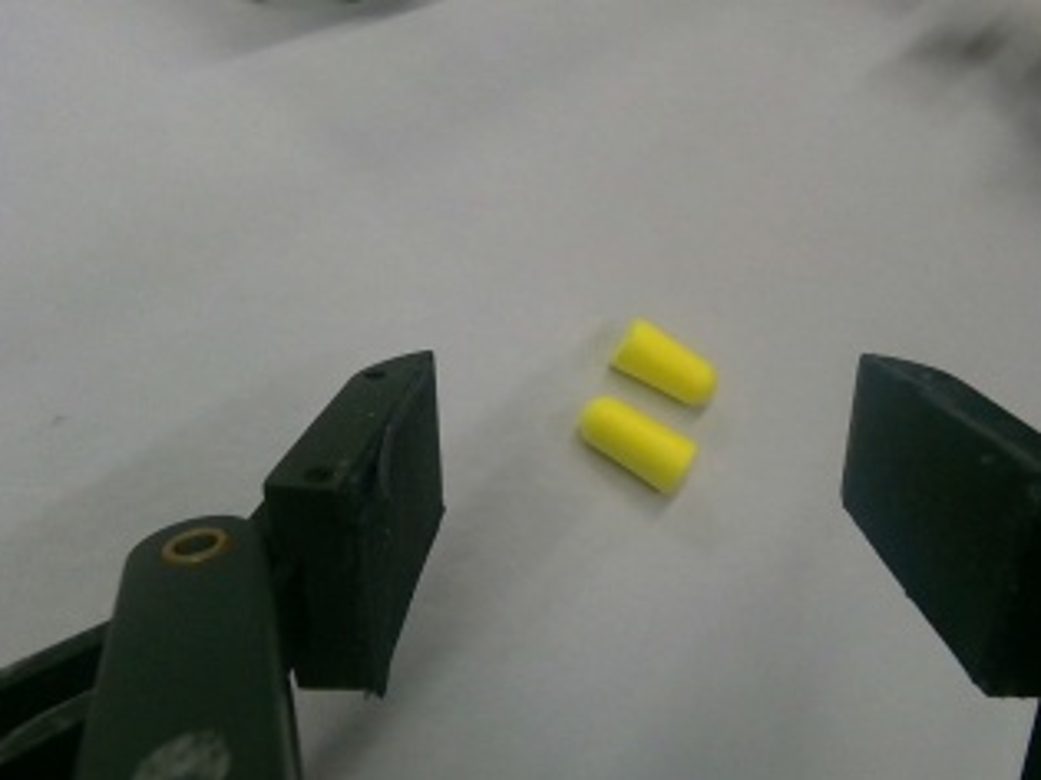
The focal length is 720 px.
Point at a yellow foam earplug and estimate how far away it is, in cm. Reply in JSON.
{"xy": [622, 434], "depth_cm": 15.1}
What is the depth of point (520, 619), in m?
0.134
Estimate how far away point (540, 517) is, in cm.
14.6
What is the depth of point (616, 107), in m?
0.222
